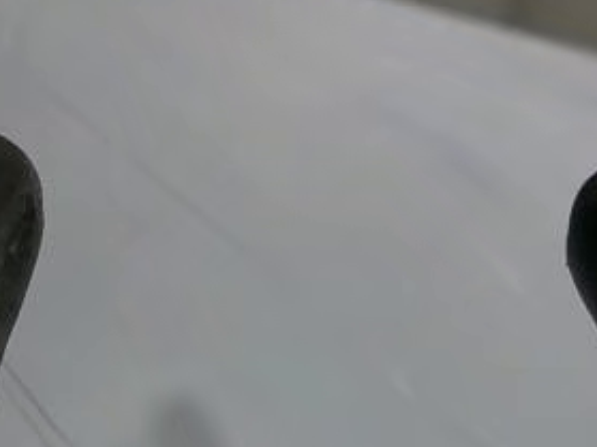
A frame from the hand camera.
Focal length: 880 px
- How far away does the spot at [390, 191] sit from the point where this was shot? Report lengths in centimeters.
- I'd estimate 43.3 cm.
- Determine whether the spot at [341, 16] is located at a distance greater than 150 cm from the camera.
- No
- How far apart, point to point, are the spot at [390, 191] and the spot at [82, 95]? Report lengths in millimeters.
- I get 158 mm.
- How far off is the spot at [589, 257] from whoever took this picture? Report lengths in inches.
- Around 4.0 in.
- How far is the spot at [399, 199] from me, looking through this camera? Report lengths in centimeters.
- Roughly 42.6 cm.
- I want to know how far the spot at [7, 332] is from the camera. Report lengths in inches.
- Around 3.8 in.
